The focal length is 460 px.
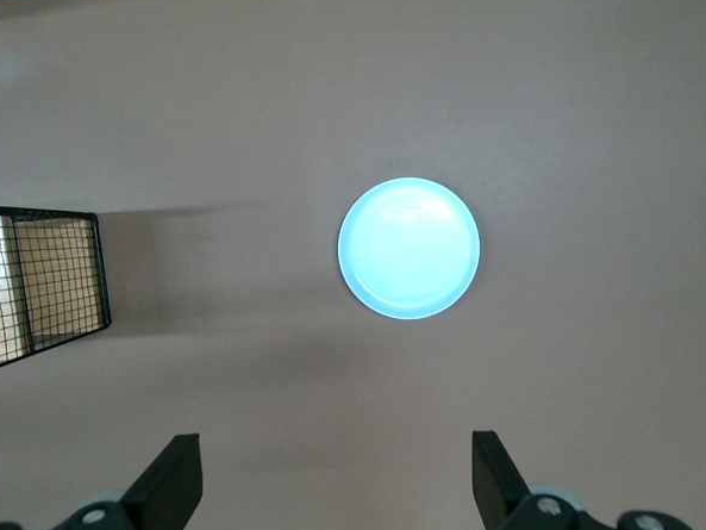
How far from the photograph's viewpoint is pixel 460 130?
59.7cm

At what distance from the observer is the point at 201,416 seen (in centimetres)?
65.1

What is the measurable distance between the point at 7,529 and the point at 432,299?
543 millimetres

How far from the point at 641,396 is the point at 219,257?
0.606 metres

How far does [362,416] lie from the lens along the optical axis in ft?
2.091

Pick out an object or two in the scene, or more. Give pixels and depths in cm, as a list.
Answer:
- pale blue plate (410, 247): 60.9 cm

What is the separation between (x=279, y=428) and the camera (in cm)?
64.6

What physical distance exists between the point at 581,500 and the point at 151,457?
2.017 ft

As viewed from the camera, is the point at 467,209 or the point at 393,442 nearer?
the point at 467,209

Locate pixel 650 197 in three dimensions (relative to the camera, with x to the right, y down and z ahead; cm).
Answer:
(39.0, -8.9, 58.8)

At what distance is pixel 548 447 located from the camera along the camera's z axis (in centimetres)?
62.5

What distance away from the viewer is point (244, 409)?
64.6cm

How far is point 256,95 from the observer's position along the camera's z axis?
609 mm

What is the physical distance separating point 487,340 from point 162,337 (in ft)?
1.470

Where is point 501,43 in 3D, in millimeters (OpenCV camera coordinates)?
(190, -283, 584)

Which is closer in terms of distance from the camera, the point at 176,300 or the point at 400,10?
the point at 400,10

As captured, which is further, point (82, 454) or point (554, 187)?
point (82, 454)

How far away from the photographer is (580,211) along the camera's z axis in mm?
596
